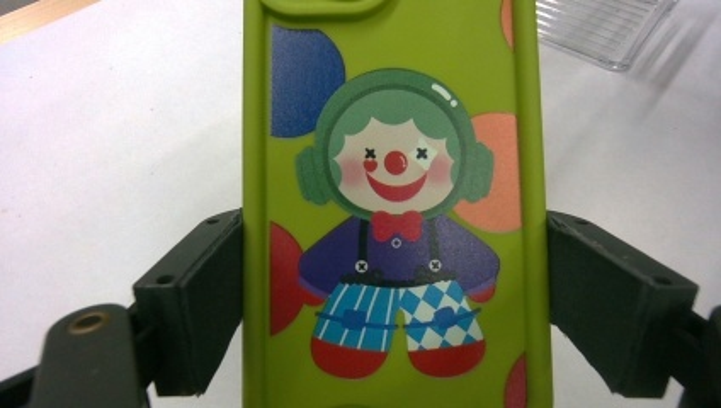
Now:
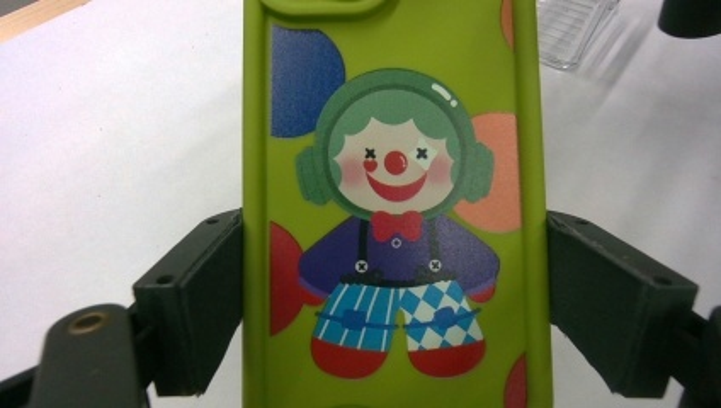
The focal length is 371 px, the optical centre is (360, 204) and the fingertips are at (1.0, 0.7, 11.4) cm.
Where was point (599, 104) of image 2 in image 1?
[651, 106]
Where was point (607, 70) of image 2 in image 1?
[660, 72]
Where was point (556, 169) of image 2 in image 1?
[607, 171]
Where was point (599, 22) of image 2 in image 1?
[656, 24]
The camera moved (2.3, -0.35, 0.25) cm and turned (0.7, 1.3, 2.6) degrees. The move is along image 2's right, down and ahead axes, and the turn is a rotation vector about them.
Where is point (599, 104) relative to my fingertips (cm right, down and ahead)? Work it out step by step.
Same point in image 1: (651, 106)
Lens distortion: small
With the camera's turn undone = (651, 106) rotated by (-0.7, -1.3, -2.6) degrees = (632, 100)
Shift in x = 632 - 599 = 33 px
Pixels from centre = 632 - 360 = 272 px
Depth = (focal length * move right - pixels from centre * move ahead) / shift = (371 * 2.3 - 272 * 0.25) / 33 = (853.3 - 68) / 33 = 785.3 / 33 = 23.8 cm
Right of the camera ≈ 15.5 cm
Down from the camera ≈ -6.5 cm
From the fingertips = (right, down, depth) - fingertips = (15.5, -6.5, 23.8) - (1.0, 0.7, 11.4) = (14.5, -7.2, 12.4) cm
Would closing now pinch that exact spot? no
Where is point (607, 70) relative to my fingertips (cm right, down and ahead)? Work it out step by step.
Same point in image 1: (660, 72)
Lens distortion: small
With the camera's turn undone = (660, 72) rotated by (-0.7, -1.3, -2.6) degrees = (639, 66)
Shift in x = 639 - 607 = 32 px
Pixels from centre = 639 - 360 = 279 px
Depth = (focal length * move right - pixels from centre * move ahead) / shift = (371 * 2.3 - 279 * 0.25) / 32 = (853.3 - 69.75) / 32 = 783.55 / 32 = 24.5 cm
Right of the camera ≈ 16.6 cm
Down from the camera ≈ -9.0 cm
From the fingertips = (right, down, depth) - fingertips = (16.6, -9.0, 24.5) - (1.0, 0.7, 11.4) = (15.6, -9.7, 13.1) cm
Would closing now pinch that exact spot? no
